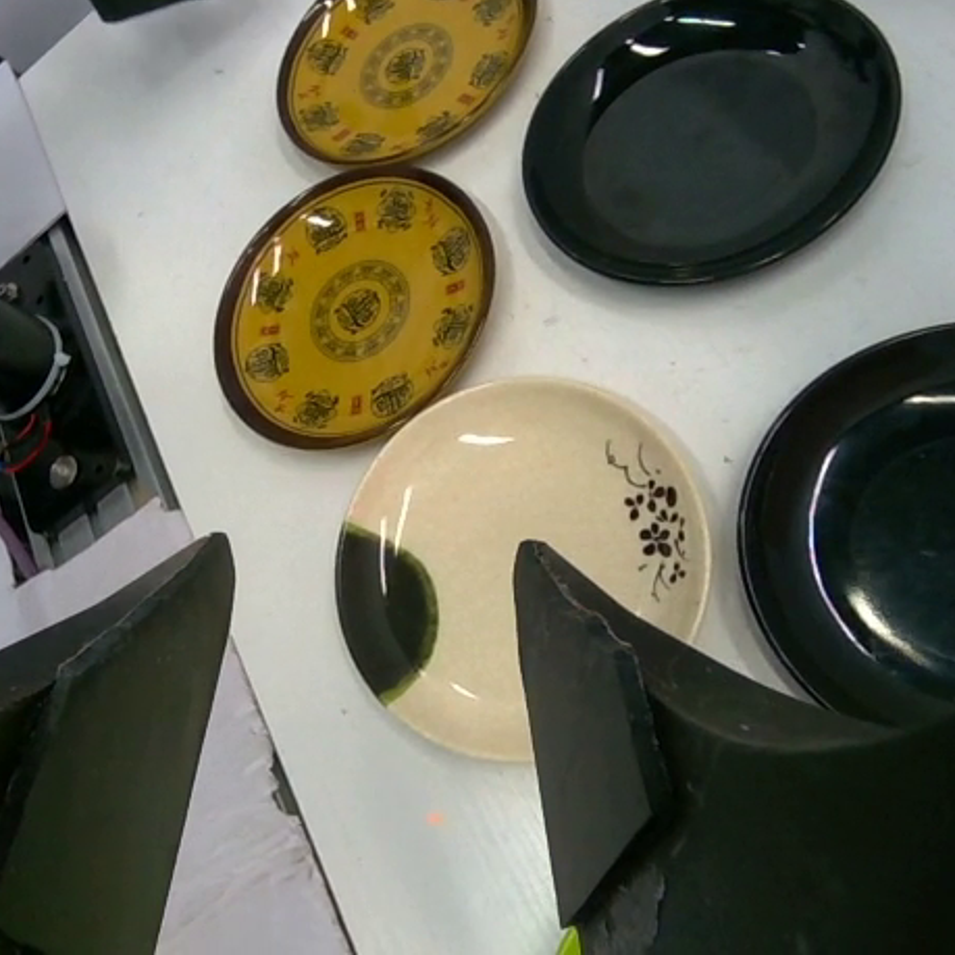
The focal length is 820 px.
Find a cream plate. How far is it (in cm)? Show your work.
Location: (514, 460)
Endpoints: (359, 670), (670, 443)
Size in the image = √((670 - 359)² + (670 - 443)²) = 385 px
Physical size ≈ 15.2 cm
Distance = focal length × physical size / size in the image = 820 × 15.2 / 385 = 32.4 cm
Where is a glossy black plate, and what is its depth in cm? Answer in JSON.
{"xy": [718, 127], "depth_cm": 35.0}
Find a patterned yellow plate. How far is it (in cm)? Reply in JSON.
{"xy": [408, 48], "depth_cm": 44.4}
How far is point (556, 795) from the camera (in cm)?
11.4
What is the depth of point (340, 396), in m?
0.392
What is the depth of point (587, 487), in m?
0.329
